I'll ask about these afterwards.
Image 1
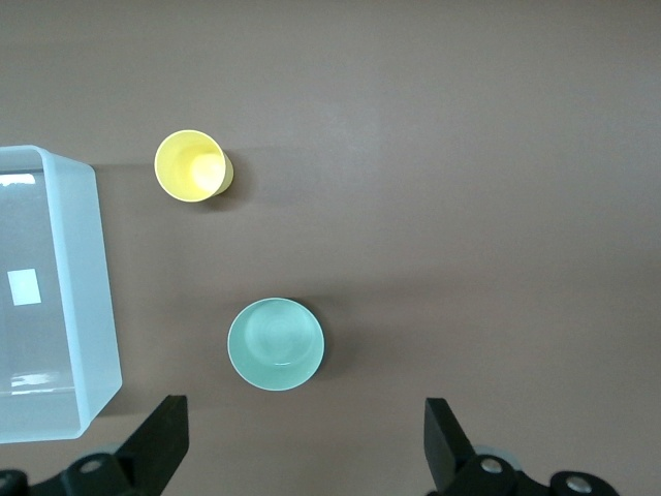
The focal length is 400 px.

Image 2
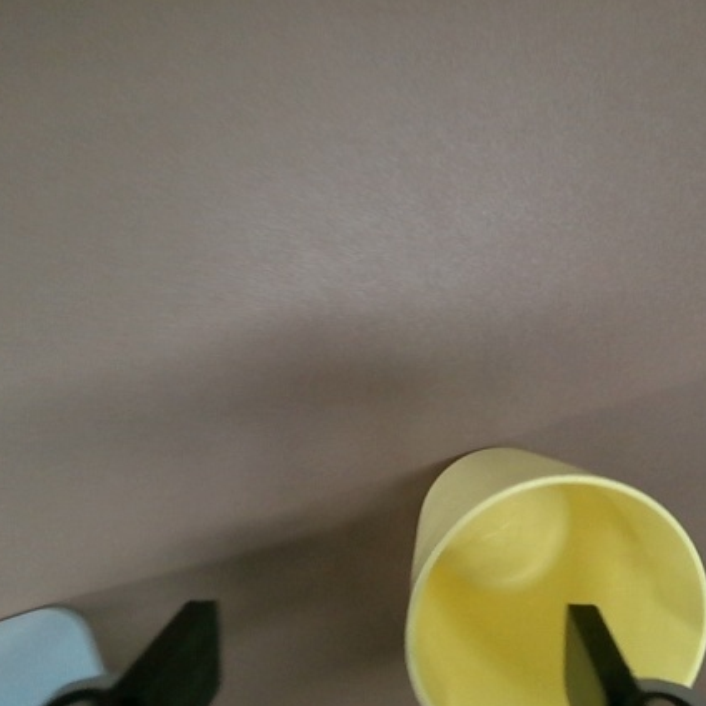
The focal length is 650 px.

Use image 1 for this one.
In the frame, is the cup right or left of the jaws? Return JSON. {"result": "left"}
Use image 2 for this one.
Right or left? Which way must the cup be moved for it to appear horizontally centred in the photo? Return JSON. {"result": "left"}
